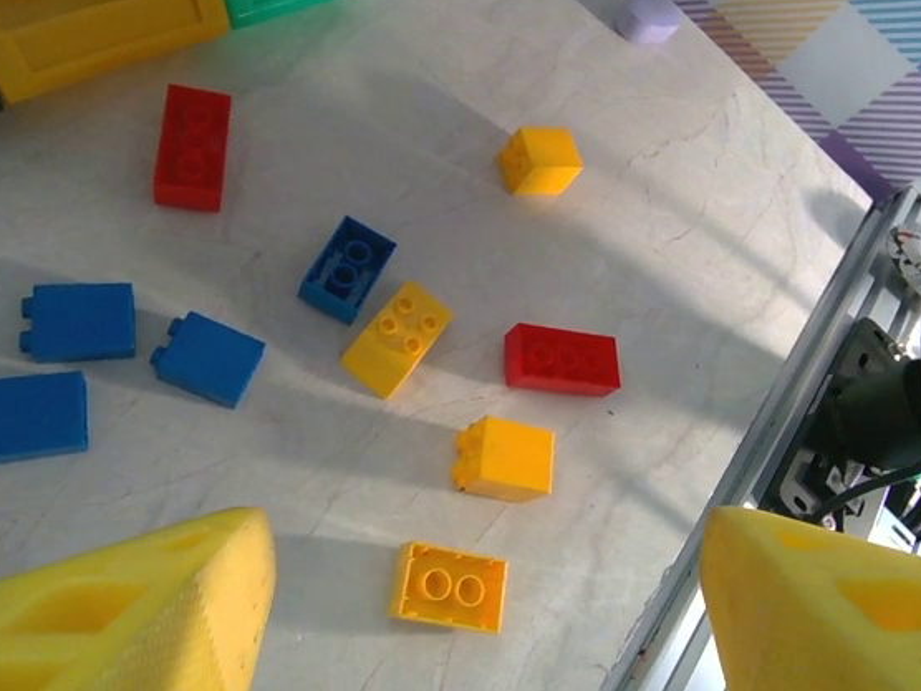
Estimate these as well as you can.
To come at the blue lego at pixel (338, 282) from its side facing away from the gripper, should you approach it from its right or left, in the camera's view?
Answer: left
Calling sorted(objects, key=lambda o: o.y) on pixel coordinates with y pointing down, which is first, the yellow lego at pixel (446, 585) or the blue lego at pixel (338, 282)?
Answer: the blue lego
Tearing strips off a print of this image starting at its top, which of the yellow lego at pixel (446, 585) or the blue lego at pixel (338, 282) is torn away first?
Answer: the blue lego
